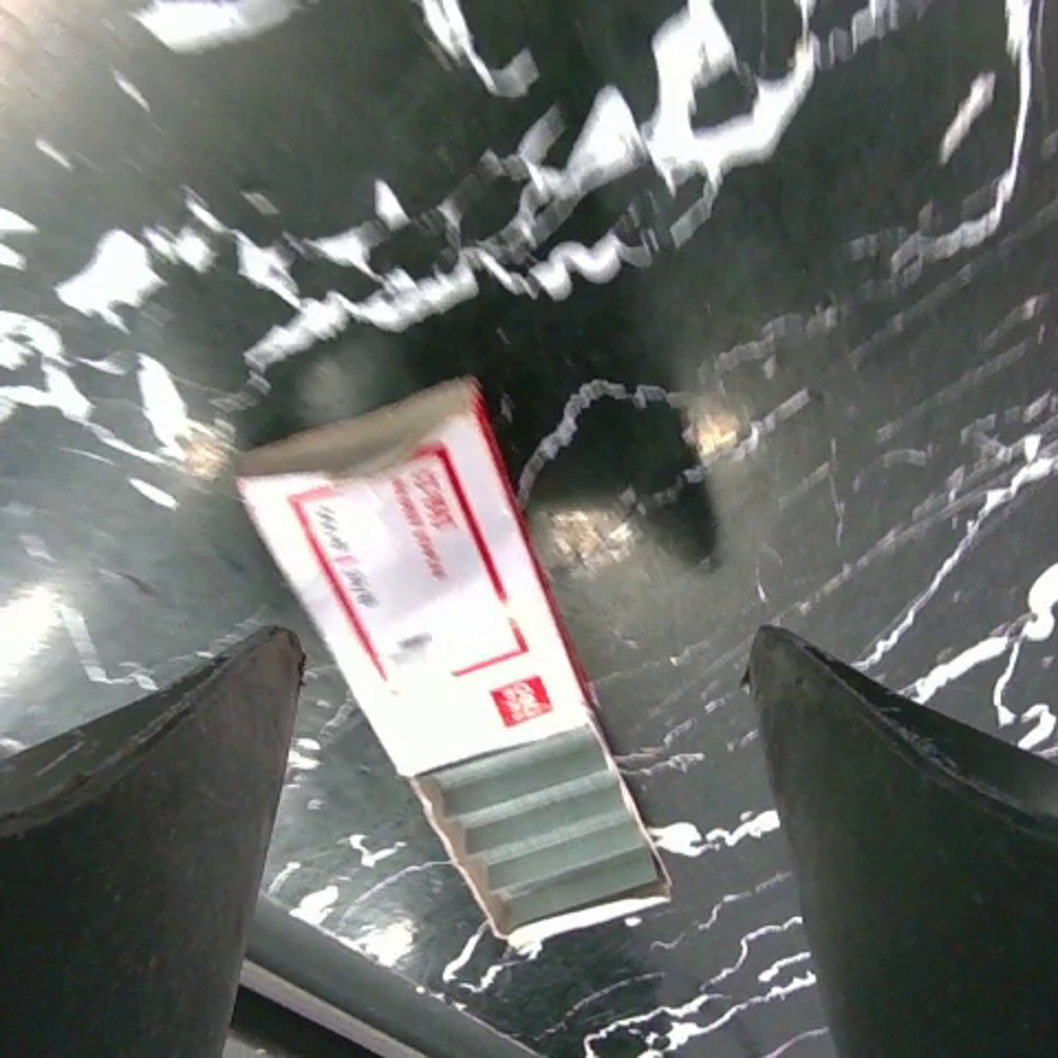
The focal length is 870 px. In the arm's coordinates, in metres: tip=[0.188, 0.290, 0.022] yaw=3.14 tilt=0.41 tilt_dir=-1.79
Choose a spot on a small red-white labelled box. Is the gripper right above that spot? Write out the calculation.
Small red-white labelled box: pixel (408, 563)
Going straight down, the gripper lands at: (525, 635)
Gap right in the picture ≈ -0.020 m
Gap up in the picture ≈ 0.017 m
Picture right, in the arm's axes = (cos(yaw), sin(yaw)) = (cos(3.14), sin(3.14)) = (-1.000, 0.002)
Picture up, in the arm's axes = (-sin(yaw), cos(yaw)) = (-0.002, -1.000)
Move = gap right * picture right + gap up * picture up = -0.020 * (-1.000, 0.002) + 0.017 * (-0.002, -1.000) = (0.020, -0.017) m
Goal = tip + move = (0.188, 0.290) + (0.020, -0.017) = (0.208, 0.273) m
Length of the move = sqrt(0.020^2 + (-0.017)^2) = 0.026 m
Lined up (within 0.02 m)? 0.026 >= 0.02, so no
